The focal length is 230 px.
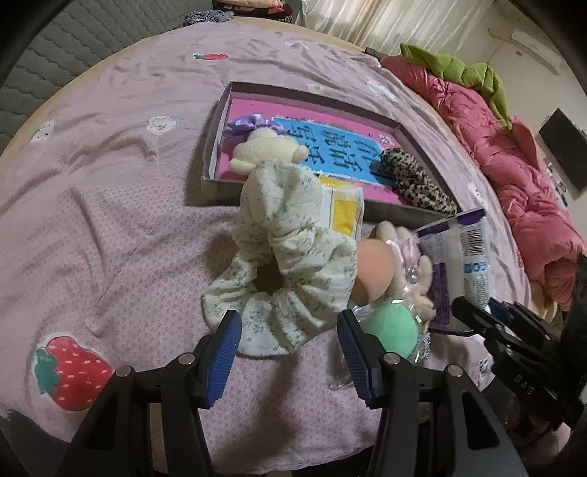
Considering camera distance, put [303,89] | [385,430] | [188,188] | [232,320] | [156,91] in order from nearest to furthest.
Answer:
[385,430] < [232,320] < [188,188] < [156,91] < [303,89]

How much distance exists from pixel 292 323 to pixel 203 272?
0.069 m

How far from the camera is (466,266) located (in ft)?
0.509

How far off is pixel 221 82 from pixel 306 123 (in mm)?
168

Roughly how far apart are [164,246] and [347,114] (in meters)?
0.338

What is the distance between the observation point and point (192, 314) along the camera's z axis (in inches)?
5.21

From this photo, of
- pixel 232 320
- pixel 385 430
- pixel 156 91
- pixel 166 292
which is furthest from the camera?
pixel 156 91

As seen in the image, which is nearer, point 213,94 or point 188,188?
point 188,188

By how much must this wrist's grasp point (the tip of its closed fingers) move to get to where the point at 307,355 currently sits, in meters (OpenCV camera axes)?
(0.012, 0.034, 0.016)

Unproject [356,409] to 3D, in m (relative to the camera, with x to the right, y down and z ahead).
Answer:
(0.049, 0.114, 0.135)

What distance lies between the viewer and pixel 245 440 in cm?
11.0

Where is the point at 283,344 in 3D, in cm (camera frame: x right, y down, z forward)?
(-0.5, 5.3, 13.0)

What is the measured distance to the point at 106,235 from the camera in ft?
0.406

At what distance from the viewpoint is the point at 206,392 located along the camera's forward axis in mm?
61

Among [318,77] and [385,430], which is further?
[318,77]

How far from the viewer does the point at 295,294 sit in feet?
0.401

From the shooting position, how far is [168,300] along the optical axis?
0.129m

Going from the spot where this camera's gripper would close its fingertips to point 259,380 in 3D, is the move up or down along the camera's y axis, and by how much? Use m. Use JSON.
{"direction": "down", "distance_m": 0.045}

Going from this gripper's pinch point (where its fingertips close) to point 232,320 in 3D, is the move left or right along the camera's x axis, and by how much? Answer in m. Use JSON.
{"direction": "left", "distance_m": 0.029}

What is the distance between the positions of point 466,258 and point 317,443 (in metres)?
0.196

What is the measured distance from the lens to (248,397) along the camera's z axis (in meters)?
0.122

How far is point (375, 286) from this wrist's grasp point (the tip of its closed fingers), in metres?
0.055

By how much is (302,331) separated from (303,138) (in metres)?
0.226

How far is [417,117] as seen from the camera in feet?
1.496

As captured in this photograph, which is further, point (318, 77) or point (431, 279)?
point (318, 77)

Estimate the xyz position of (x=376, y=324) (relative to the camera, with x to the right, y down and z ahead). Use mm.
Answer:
(55, 43, 133)

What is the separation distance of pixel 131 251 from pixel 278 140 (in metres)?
0.139
